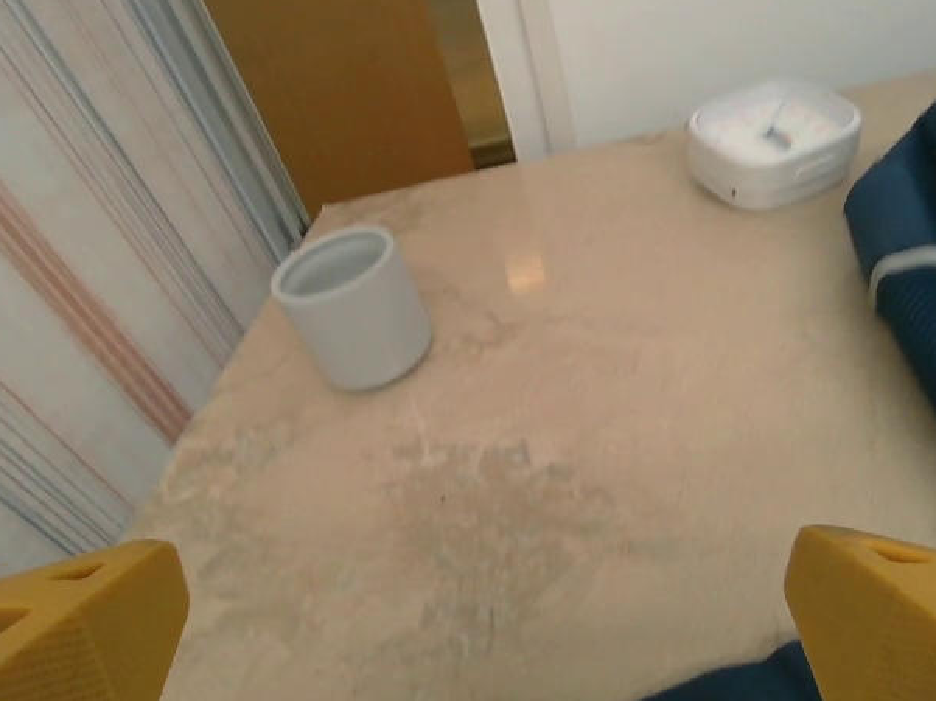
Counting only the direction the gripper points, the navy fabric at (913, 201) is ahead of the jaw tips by 0.21 meters.
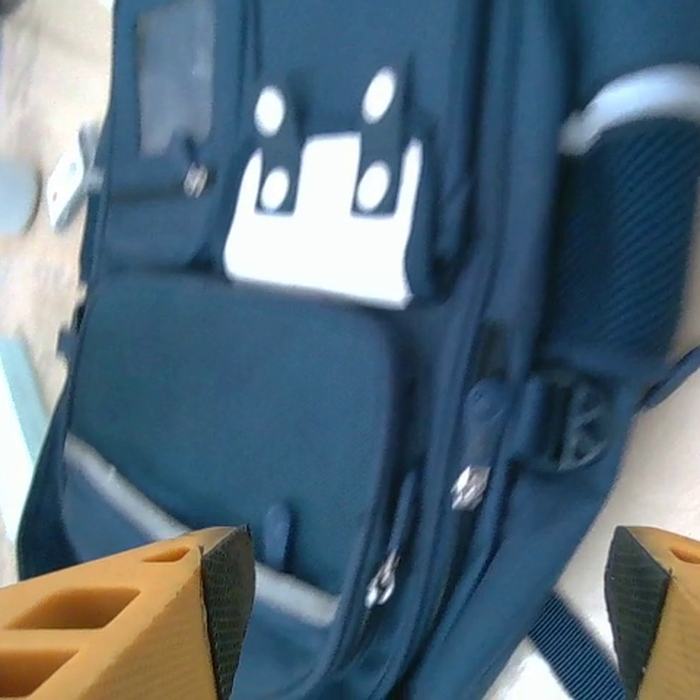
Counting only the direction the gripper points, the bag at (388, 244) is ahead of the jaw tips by 0.13 meters.
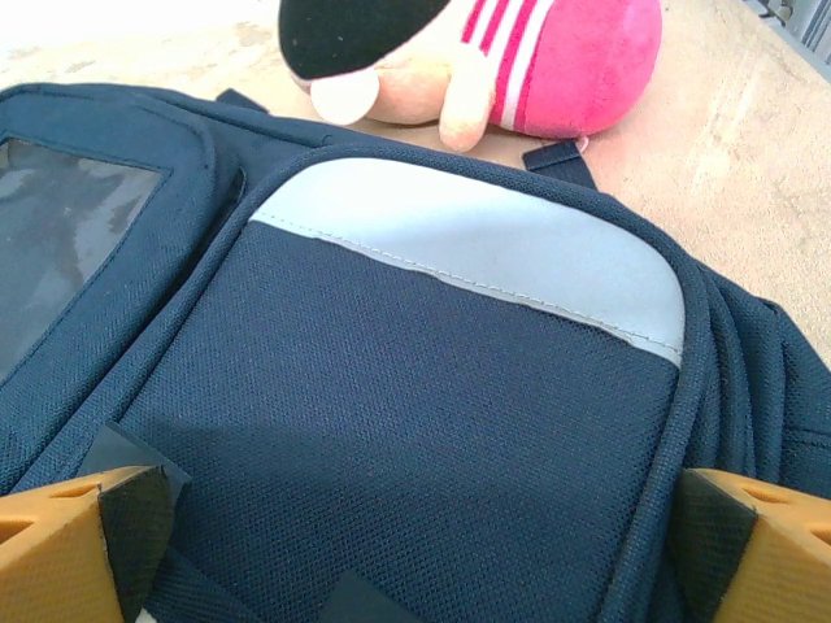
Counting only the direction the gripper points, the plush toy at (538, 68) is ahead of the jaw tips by 0.17 meters.
